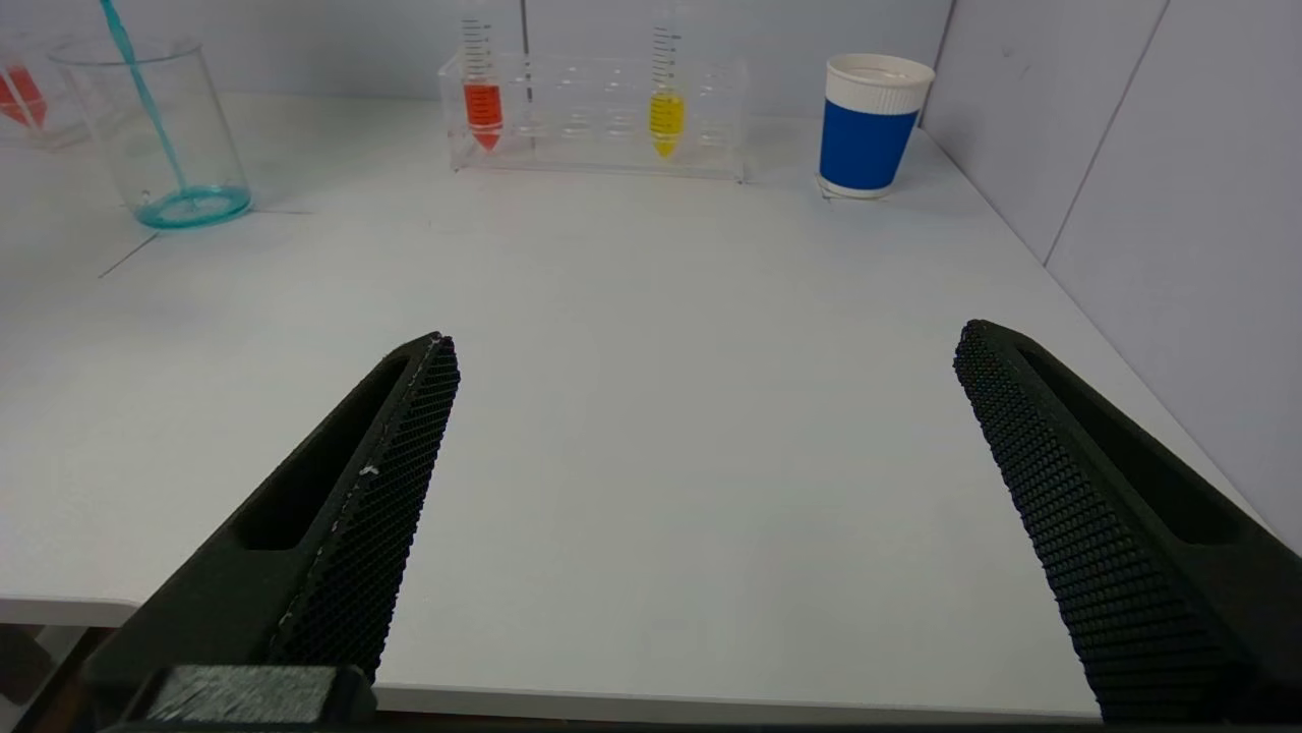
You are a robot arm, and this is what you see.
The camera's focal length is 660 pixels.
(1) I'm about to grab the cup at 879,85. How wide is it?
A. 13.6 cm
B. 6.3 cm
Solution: B
